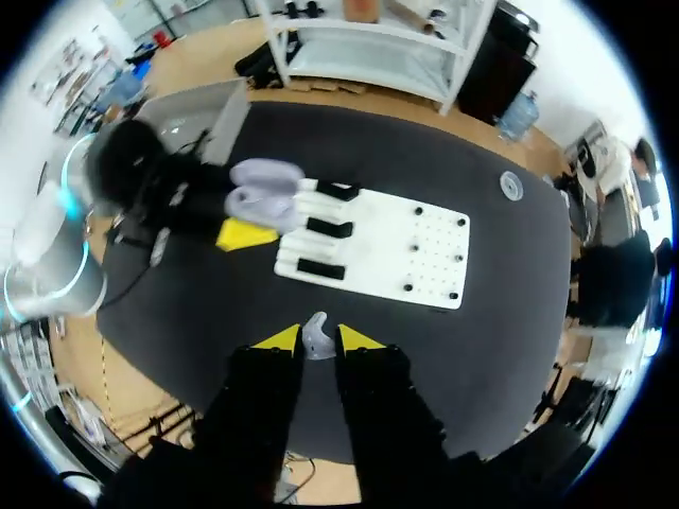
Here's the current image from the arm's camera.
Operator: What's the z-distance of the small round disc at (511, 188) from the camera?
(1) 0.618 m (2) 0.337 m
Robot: 2
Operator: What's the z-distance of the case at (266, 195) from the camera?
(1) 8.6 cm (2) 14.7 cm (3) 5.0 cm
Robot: 2
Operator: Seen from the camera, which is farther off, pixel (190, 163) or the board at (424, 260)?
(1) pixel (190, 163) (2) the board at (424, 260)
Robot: 2
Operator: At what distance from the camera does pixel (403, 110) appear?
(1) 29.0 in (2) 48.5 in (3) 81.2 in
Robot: 2
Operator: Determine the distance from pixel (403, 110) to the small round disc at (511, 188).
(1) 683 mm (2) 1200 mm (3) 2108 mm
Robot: 2
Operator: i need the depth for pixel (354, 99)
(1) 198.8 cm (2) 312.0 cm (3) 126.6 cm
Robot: 3
